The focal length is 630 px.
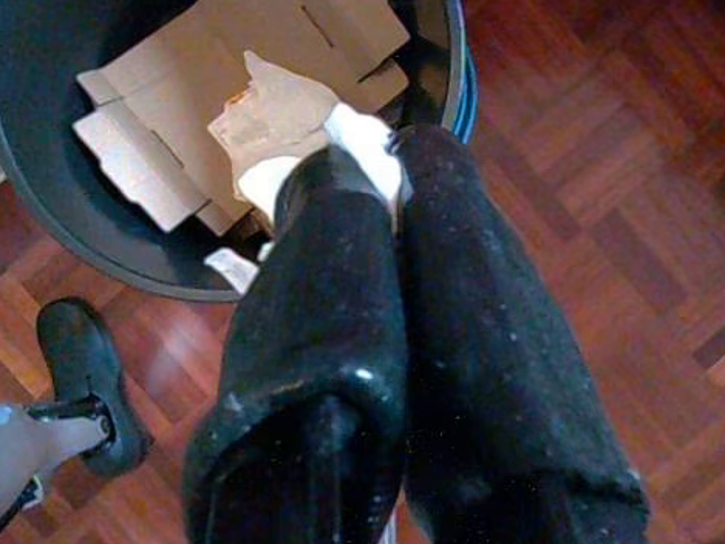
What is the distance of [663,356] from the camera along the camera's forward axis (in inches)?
25.90

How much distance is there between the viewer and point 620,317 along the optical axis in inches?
25.75

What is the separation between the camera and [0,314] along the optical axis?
0.660m

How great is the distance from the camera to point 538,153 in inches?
25.02

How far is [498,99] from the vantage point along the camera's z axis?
0.630 metres

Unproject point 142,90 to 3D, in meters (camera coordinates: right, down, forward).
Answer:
(-0.173, -0.143, 0.482)

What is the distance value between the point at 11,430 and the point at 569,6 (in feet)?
2.053

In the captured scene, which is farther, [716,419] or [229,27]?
[716,419]

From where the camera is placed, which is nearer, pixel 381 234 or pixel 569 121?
pixel 381 234

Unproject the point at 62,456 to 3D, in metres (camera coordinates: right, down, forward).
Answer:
(-0.271, 0.167, 0.572)

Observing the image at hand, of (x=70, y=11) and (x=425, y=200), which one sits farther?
(x=70, y=11)

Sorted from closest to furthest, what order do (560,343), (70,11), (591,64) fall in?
(560,343)
(70,11)
(591,64)

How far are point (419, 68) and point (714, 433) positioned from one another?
52.0cm

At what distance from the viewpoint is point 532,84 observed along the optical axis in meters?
0.627

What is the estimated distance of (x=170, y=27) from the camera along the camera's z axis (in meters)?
0.490

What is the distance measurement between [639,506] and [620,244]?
2.074 feet

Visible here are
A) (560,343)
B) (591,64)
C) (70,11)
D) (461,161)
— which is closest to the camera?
(560,343)

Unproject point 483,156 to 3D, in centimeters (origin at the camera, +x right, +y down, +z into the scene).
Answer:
(12.5, -12.0, 63.8)

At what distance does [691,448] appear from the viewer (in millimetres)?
668

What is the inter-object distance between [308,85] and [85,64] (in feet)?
0.545

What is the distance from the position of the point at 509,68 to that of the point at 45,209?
0.456 meters

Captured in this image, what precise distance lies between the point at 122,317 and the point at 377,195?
0.640 metres

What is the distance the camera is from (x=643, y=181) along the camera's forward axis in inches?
25.06
